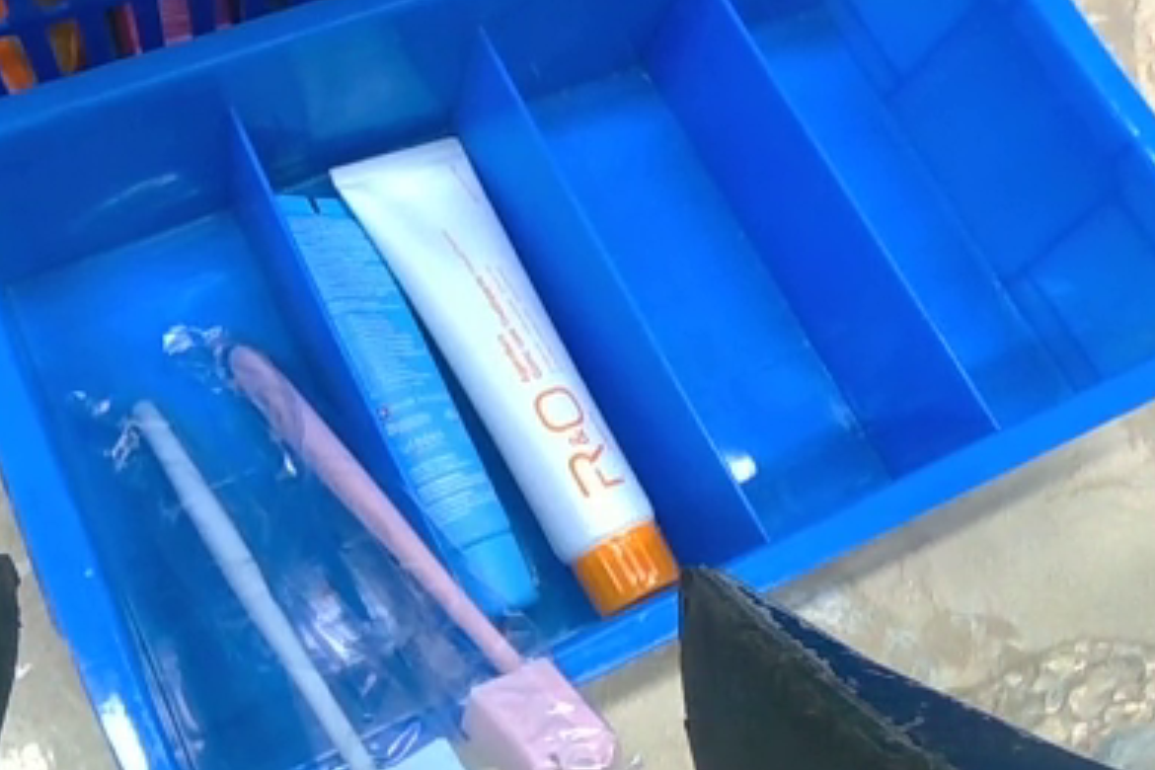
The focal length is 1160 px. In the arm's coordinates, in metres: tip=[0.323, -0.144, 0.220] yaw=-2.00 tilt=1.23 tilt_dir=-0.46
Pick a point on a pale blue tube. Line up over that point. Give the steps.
Pale blue tube: pixel (377, 330)
Going straight down, the gripper lands at: (310, 748)
Offset right in the image ≈ 0.016 m
Offset up in the image ≈ 0.121 m
Image right, in the arm's axes = (cos(yaw), sin(yaw)) = (cos(-2.00), sin(-2.00)) = (-0.416, -0.909)
Image up, in the arm's axes = (-sin(yaw), cos(yaw)) = (0.909, -0.416)
Move = offset right · image right + offset up · image up = 0.016 · (-0.416, -0.909) + 0.121 · (0.909, -0.416) = (0.103, -0.065) m
Goal = tip + move = (0.323, -0.144) + (0.103, -0.065) = (0.426, -0.209) m
Length of the move = √(0.103² + (-0.065)²) = 0.122 m
Lined up already (within 0.02 m)? 0.122 ≥ 0.02, so no
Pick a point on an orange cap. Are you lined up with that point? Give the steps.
Orange cap: pixel (635, 567)
Going straight down, the gripper lands at: (310, 748)
Offset right in the image ≈ 0.091 m
Offset up in the image ≈ 0.047 m
Image right, in the arm's axes = (cos(yaw), sin(yaw)) = (cos(-2.00), sin(-2.00)) = (-0.416, -0.909)
Image up, in the arm's axes = (-sin(yaw), cos(yaw)) = (0.909, -0.416)
Move = offset right · image right + offset up · image up = 0.091 · (-0.416, -0.909) + 0.047 · (0.909, -0.416) = (0.005, -0.102) m
Goal = tip + move = (0.323, -0.144) + (0.005, -0.102) = (0.328, -0.246) m
Length of the move = √(0.005² + (-0.102)²) = 0.102 m
Lined up (within 0.02 m)? 0.102 ≥ 0.02, so no
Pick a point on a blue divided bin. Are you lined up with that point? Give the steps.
Blue divided bin: pixel (857, 229)
Going straight down, the gripper lands at: (310, 748)
Offset right in the image ≈ 0.161 m
Offset up in the image ≈ 0.148 m
Image right, in the arm's axes = (cos(yaw), sin(yaw)) = (cos(-2.00), sin(-2.00)) = (-0.416, -0.909)
Image up, in the arm's axes = (-sin(yaw), cos(yaw)) = (0.909, -0.416)
Move = offset right · image right + offset up · image up = 0.161 · (-0.416, -0.909) + 0.148 · (0.909, -0.416) = (0.068, -0.208) m
Goal = tip + move = (0.323, -0.144) + (0.068, -0.208) = (0.391, -0.352) m
Length of the move = √(0.068² + (-0.208)²) = 0.219 m
Lined up (within 0.02 m)? 0.219 ≥ 0.02, so no
